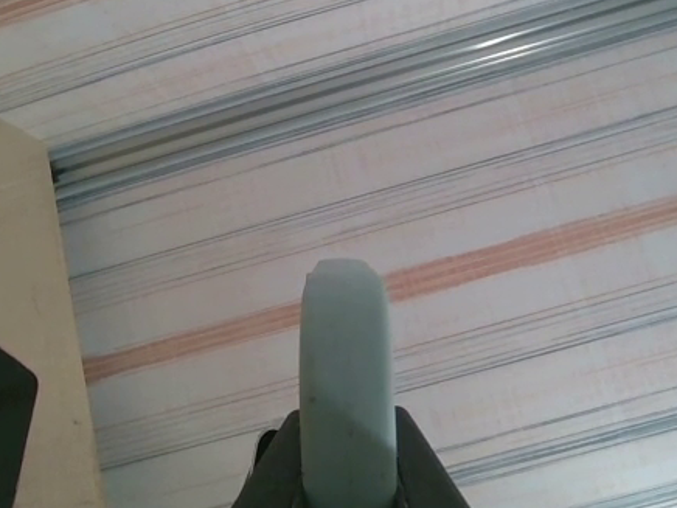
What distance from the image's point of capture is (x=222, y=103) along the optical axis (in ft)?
2.44

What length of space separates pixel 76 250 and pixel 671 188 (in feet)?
2.43

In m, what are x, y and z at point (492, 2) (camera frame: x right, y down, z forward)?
(0.175, -0.284, 0.671)

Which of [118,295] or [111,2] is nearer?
[111,2]

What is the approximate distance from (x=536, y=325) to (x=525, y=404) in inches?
3.60

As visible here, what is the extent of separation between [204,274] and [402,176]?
0.28m

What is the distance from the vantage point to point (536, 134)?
741 millimetres

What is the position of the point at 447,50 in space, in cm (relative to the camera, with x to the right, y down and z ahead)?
(13.5, -25.1, 73.5)

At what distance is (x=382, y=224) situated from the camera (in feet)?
2.44

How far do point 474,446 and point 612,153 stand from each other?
0.39m

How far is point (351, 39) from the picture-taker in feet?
2.21

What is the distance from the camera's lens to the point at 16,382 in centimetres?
54.5

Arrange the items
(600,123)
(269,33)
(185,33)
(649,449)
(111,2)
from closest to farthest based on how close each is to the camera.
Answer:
1. (111,2)
2. (185,33)
3. (269,33)
4. (649,449)
5. (600,123)

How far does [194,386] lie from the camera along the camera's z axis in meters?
0.74

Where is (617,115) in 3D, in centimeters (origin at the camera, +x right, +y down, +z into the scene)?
(34.3, -17.0, 73.4)

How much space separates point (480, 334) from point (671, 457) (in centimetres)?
24.5

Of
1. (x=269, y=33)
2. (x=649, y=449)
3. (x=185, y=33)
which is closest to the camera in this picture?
(x=185, y=33)

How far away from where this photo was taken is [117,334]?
0.76 meters

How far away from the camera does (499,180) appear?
738 millimetres

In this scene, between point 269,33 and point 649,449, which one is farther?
point 649,449

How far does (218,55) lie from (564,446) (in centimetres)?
57.9

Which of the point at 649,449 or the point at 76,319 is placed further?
the point at 76,319

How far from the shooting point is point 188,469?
727 mm
